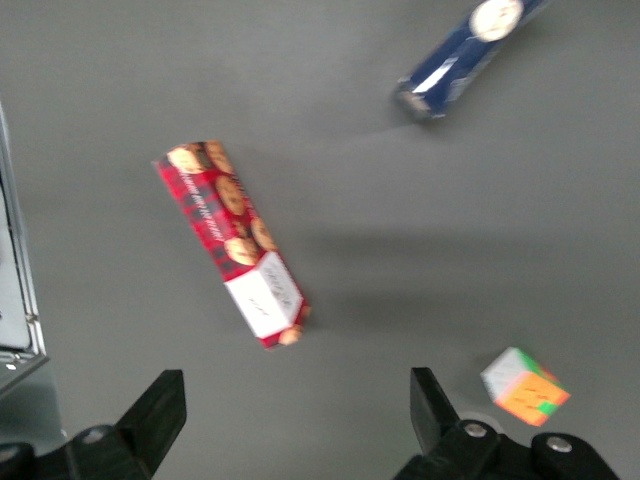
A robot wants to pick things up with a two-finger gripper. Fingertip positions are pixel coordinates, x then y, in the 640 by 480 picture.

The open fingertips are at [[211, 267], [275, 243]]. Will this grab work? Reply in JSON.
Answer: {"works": true}

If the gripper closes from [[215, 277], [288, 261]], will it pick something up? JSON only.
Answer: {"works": true}

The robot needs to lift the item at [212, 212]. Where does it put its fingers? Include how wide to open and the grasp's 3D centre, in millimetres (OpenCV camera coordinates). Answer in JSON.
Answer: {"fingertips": [[203, 258], [270, 231]], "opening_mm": 85, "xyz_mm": [-97, 0, 437]}

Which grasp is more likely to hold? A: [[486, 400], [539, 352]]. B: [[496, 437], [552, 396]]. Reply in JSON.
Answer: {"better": "A", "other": "slips"}

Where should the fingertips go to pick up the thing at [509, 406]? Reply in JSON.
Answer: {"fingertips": [[502, 410], [539, 354]]}

